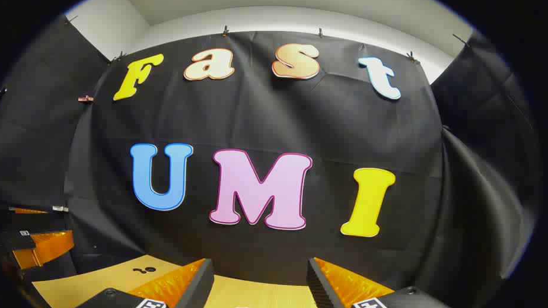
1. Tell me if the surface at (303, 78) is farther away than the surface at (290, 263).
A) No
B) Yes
B) Yes
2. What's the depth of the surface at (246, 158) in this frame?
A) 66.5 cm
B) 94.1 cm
A) 66.5 cm
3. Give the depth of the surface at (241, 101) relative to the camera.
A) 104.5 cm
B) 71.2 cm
B) 71.2 cm
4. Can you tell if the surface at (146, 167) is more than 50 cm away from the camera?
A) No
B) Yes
B) Yes
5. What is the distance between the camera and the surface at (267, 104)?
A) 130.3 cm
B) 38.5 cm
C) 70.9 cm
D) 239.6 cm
C) 70.9 cm
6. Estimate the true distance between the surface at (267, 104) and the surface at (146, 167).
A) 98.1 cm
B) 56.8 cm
B) 56.8 cm
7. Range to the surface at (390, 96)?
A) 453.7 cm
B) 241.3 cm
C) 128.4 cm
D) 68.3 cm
D) 68.3 cm
